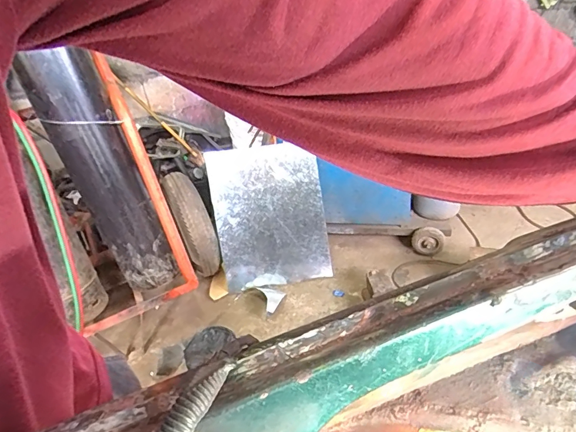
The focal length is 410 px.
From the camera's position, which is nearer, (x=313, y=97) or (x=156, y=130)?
(x=313, y=97)

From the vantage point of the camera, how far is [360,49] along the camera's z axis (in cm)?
19.4

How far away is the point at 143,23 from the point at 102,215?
152.9 centimetres

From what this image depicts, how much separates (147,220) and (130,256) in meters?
0.156

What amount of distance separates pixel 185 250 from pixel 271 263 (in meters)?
0.387

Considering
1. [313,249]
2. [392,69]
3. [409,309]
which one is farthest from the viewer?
[313,249]

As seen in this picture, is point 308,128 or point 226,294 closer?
point 308,128

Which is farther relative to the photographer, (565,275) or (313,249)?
(313,249)

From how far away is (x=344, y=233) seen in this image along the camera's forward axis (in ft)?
6.530

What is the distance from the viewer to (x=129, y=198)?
157.1cm

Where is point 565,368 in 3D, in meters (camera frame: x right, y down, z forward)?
(0.308, 0.170, 0.424)

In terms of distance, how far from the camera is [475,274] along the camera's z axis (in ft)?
0.801

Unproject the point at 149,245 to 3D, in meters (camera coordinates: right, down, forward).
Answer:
(-0.537, 0.116, 1.644)

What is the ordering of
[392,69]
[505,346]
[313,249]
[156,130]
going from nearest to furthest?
[392,69], [505,346], [313,249], [156,130]

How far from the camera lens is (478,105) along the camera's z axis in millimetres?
205

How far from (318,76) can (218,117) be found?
2.411m

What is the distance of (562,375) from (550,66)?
373mm

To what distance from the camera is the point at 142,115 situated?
2.329 m

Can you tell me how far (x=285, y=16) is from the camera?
7.08 inches

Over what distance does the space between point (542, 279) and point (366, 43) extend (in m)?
0.171

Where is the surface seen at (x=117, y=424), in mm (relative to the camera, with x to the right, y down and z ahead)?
(-83, 102, 206)

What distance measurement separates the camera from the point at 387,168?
245mm

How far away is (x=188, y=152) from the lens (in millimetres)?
2271
